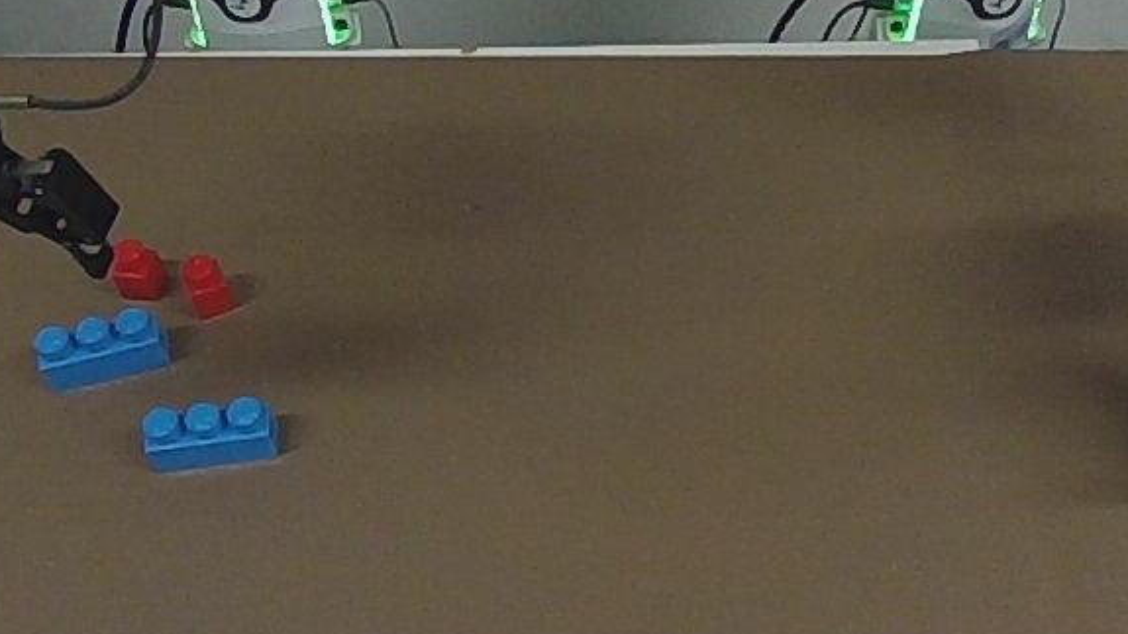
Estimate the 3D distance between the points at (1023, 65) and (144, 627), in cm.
96.7
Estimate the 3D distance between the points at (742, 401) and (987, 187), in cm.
34.1
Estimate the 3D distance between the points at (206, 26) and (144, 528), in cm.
64.1
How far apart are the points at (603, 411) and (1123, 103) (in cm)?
62.6
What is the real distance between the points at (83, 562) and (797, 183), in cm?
69.3
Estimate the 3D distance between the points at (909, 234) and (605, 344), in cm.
30.6
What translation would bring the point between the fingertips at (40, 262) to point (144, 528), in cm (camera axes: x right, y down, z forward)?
-0.1, 20.3, 16.6
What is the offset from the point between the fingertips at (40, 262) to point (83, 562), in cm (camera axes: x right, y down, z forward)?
-4.1, 22.5, 15.1
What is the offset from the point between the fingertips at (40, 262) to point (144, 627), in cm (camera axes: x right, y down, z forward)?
1.7, 26.7, 12.2
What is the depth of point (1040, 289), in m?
1.07
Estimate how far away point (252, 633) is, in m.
0.89
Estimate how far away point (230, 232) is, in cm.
110.2
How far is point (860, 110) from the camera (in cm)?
120.7
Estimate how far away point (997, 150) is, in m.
1.17
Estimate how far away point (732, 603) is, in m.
0.91
